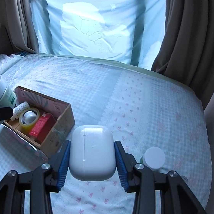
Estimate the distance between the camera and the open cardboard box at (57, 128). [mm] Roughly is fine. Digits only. 293
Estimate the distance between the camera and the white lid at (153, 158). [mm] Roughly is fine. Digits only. 279
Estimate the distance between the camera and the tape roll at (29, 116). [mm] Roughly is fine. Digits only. 348
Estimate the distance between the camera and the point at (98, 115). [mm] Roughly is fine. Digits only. 424
